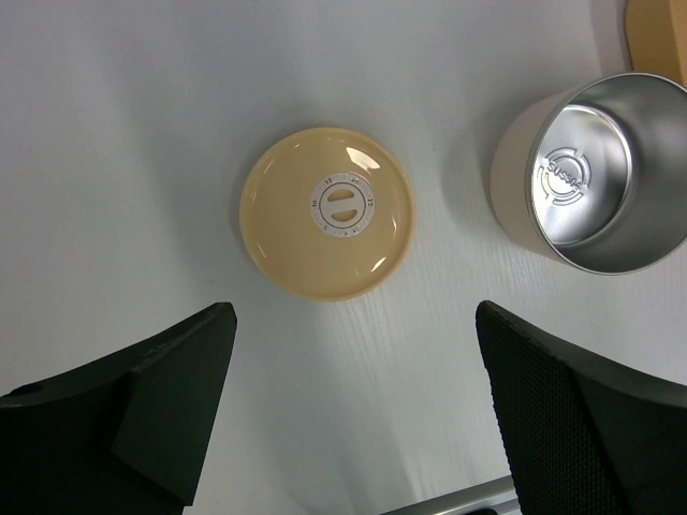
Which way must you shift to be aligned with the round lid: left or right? left
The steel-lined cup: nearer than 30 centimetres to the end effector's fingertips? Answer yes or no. yes
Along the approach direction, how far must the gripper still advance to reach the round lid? 12.0 centimetres
